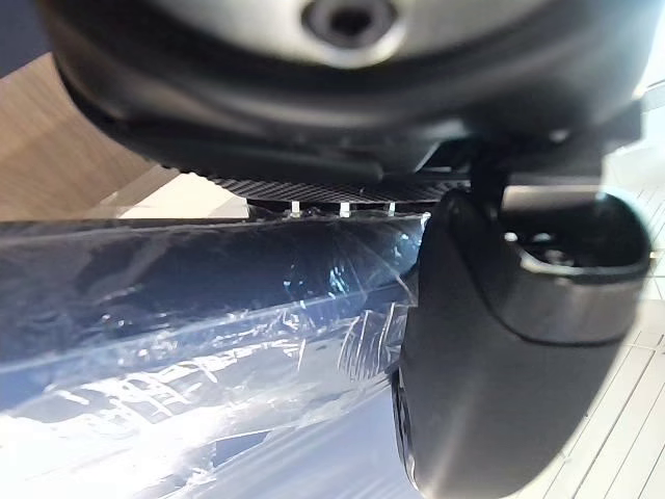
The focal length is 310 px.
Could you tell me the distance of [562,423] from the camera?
62mm

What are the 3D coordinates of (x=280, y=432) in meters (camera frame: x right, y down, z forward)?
(-0.020, 0.050, 0.093)

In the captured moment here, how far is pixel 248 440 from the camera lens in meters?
0.104

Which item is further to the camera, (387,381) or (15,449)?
(387,381)

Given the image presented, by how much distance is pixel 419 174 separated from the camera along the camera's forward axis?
65mm

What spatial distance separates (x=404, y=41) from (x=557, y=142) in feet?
0.093

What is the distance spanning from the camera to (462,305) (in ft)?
0.209

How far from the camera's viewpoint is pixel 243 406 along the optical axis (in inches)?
3.25

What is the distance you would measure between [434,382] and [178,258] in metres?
0.069

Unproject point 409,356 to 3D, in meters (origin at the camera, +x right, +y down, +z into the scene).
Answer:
(0.018, 0.026, 0.090)

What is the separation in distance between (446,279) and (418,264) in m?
0.016

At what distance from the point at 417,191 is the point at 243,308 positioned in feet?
0.163

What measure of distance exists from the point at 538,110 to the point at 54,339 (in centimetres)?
8.9

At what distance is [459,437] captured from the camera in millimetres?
72

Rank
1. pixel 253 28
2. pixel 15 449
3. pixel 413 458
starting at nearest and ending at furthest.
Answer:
1. pixel 253 28
2. pixel 15 449
3. pixel 413 458

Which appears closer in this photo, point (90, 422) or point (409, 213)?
point (90, 422)

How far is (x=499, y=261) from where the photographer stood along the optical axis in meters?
0.053

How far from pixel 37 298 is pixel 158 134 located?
1.58 inches

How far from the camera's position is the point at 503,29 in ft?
0.116

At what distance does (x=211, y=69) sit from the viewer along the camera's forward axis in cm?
4.0

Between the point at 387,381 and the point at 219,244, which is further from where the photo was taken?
the point at 387,381

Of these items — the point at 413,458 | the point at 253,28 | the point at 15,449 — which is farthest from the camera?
the point at 413,458

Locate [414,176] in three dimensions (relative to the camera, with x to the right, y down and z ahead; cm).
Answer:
(1.4, -1.9, 6.7)
